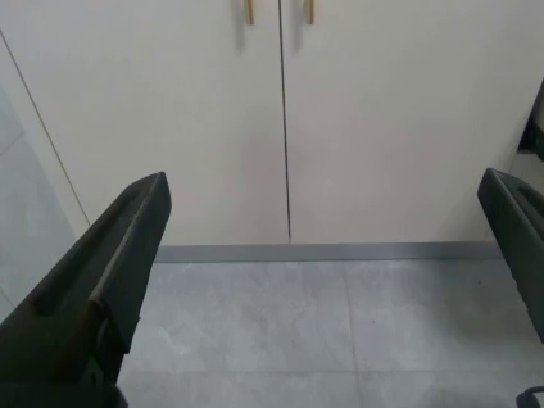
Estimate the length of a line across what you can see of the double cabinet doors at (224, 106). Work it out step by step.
Physical size ~ 79.3 cm
Opposite edges: (36, 106), (529, 106)
Size in pixels = 529 - 36 = 493 px
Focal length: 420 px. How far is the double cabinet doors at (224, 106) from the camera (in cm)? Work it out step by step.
Depth = focal length * physical size / size in pixels = 420 * 79.3 / 493 = 67.6 cm
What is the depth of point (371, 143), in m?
0.719
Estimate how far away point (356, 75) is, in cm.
63.9
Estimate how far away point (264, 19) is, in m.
0.583
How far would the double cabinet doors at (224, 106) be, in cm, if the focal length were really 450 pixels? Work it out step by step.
Depth = focal length * physical size / size in pixels = 450 * 79.3 / 493 = 72.4 cm
